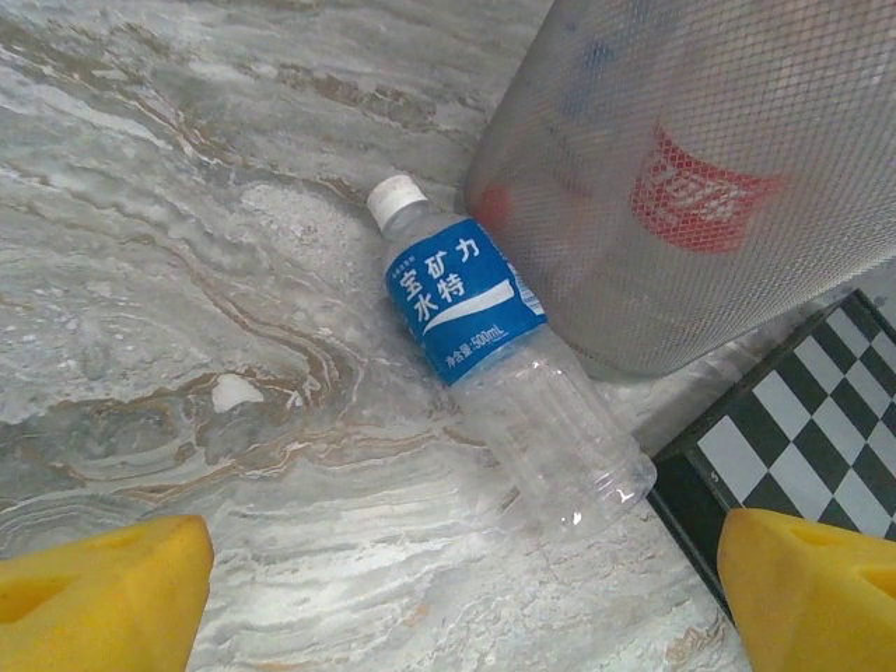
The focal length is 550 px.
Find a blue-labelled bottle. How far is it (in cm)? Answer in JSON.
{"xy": [524, 392], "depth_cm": 26.5}
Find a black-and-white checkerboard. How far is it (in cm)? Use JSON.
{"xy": [801, 447], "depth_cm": 35.2}
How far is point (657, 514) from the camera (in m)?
0.323
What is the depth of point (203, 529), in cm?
9.0
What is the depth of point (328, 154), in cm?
35.0
